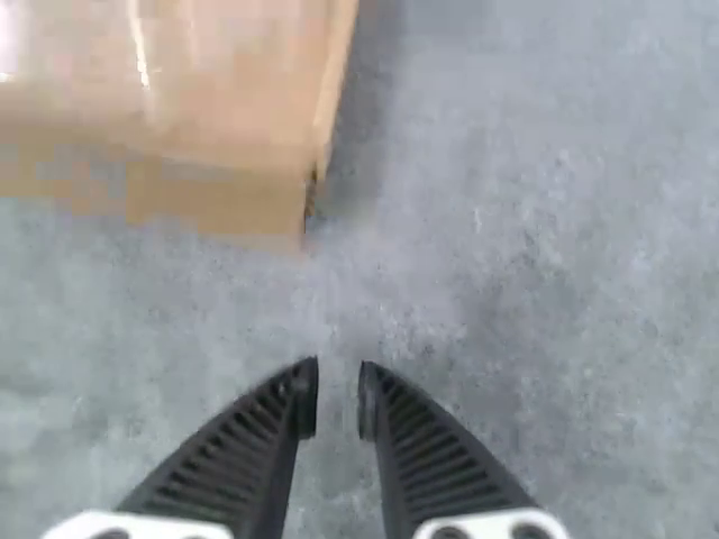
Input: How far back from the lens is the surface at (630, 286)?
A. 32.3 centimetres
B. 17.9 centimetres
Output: B
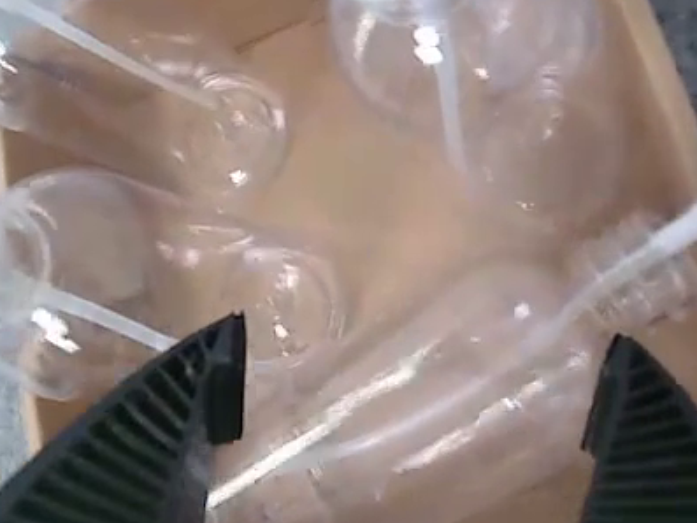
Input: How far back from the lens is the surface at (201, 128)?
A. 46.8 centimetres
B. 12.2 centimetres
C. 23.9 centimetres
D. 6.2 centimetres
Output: C
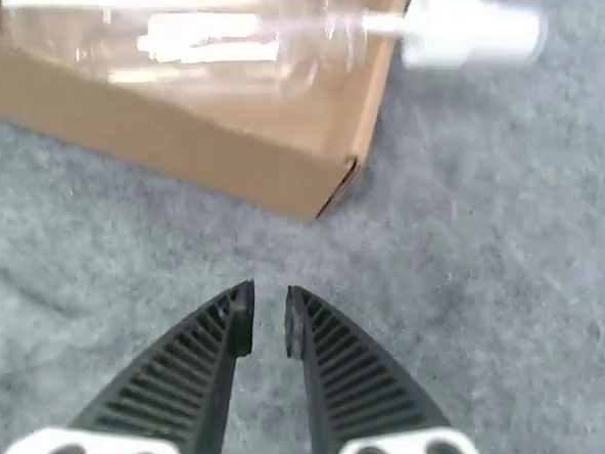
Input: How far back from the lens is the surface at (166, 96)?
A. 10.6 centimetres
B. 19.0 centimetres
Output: B
